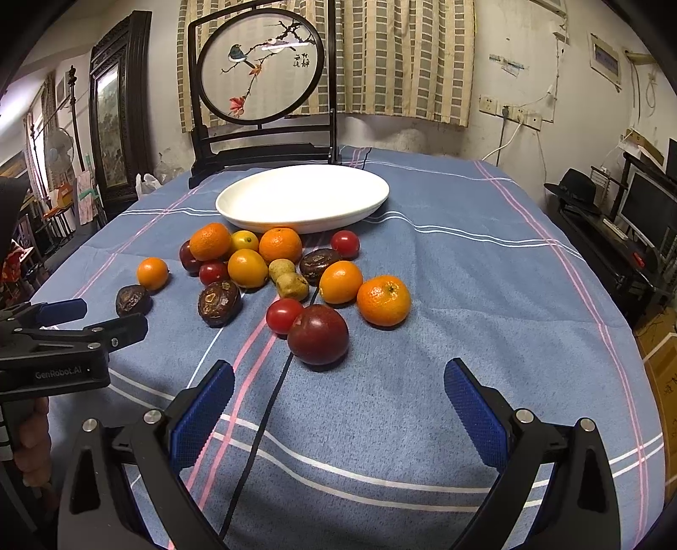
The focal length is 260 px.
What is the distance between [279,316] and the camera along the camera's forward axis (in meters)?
0.193

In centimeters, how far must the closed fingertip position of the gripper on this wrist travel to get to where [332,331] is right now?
3.8

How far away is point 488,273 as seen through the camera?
10.23 inches

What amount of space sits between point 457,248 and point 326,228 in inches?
6.37

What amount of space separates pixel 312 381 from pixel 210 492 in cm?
10.5

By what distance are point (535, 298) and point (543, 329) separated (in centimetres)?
4.6

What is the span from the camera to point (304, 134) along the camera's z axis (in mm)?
1109

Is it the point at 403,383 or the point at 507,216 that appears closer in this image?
the point at 403,383

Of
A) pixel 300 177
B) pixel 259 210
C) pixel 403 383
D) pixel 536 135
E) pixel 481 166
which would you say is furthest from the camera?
pixel 536 135

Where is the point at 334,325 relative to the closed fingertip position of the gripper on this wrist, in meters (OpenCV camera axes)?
(-0.005, -0.012, 0.038)

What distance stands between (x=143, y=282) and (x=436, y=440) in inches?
12.10

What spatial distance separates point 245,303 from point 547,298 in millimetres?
316

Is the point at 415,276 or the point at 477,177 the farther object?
the point at 477,177

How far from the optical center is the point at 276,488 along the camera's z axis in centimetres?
11.1

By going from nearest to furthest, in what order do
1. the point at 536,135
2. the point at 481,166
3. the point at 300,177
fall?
the point at 300,177 < the point at 481,166 < the point at 536,135

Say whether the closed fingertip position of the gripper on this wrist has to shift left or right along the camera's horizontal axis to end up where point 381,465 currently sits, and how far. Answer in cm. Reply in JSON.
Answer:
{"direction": "right", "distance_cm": 2.3}

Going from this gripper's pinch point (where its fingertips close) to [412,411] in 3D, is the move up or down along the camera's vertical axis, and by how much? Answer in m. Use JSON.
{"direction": "down", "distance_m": 0.044}

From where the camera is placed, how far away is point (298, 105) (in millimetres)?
461

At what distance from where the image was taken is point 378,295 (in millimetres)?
198

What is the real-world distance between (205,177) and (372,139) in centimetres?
83.6

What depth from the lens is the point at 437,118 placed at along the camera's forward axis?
85.5 cm

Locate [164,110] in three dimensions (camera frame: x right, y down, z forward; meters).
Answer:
(-1.089, -1.104, 1.055)

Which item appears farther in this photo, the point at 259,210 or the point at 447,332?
the point at 259,210

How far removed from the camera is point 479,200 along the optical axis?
1.385 feet

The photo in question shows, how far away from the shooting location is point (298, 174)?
454 mm

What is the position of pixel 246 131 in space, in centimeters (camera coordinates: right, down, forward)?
(-21.7, -36.3, 50.1)

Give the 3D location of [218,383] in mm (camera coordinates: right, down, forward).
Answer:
(-48, 38, 91)
